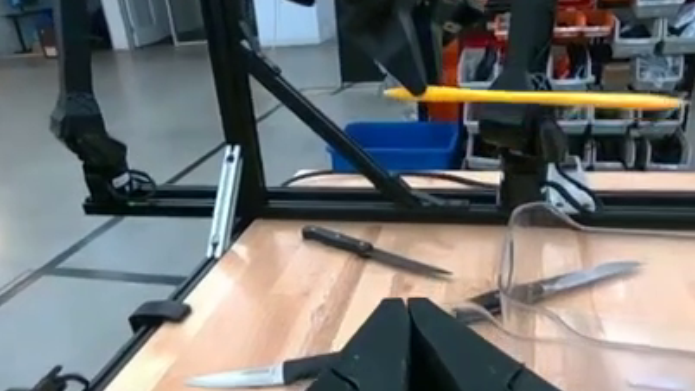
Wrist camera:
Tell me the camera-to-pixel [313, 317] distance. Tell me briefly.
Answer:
Somewhere near 22.1in.
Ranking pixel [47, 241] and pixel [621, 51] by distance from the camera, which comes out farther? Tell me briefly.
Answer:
Looks like pixel [47, 241].
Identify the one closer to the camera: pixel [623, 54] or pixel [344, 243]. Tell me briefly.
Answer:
Pixel [344, 243] is nearer the lens.
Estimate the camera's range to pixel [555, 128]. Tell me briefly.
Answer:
Close to 25.2in.
